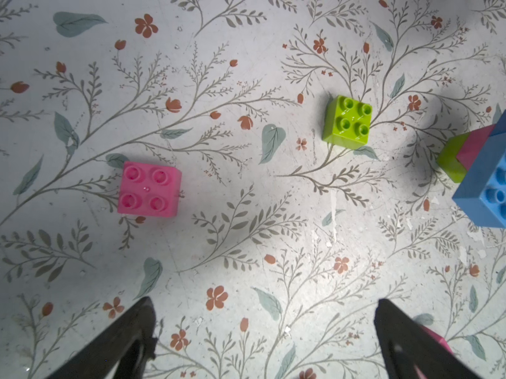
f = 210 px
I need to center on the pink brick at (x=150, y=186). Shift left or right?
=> I'd say left.
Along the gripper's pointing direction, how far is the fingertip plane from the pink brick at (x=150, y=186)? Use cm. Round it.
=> Looks like 6 cm.
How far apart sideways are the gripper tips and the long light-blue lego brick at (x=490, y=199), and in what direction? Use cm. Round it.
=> It's 15 cm to the right.
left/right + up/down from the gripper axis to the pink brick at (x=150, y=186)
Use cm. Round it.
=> Move 8 cm to the left and 3 cm up.
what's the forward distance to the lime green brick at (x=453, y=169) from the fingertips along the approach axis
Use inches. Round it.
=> Approx. 5 in.
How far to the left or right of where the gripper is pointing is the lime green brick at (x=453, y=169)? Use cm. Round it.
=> That's 17 cm to the right.
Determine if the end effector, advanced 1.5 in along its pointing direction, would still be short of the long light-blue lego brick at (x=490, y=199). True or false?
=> true
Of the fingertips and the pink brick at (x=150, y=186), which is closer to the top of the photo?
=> The pink brick at (x=150, y=186) is closer to the top edge than the fingertips.
